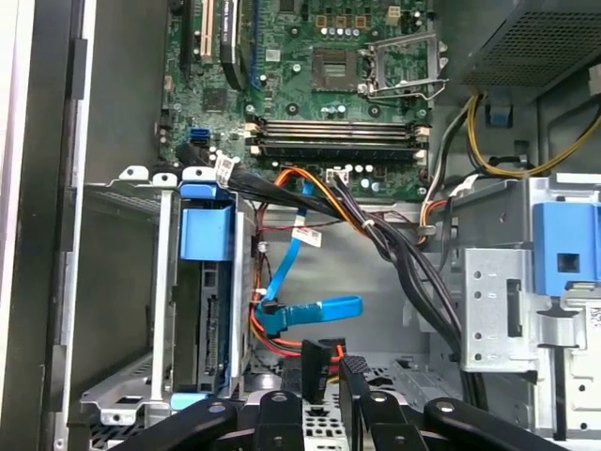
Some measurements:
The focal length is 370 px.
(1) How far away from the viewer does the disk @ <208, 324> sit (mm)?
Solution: From where the picture was taken, the disk @ <208, 324> is about 193 millimetres away.
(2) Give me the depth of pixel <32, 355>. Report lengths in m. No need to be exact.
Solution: The camera is separated from pixel <32, 355> by 0.17 metres.
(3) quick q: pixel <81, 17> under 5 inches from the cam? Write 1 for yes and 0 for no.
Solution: 0
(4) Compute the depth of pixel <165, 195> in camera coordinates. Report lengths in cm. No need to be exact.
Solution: The distance between the lens and pixel <165, 195> is 20 centimetres.
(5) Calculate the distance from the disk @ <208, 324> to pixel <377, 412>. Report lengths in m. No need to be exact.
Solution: In the real scene, the disk @ <208, 324> and pixel <377, 412> are separated by 0.11 metres, point to point.
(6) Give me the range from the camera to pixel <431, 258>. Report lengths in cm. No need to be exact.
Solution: Along the camera's viewing axis, pixel <431, 258> is 29 centimetres out.
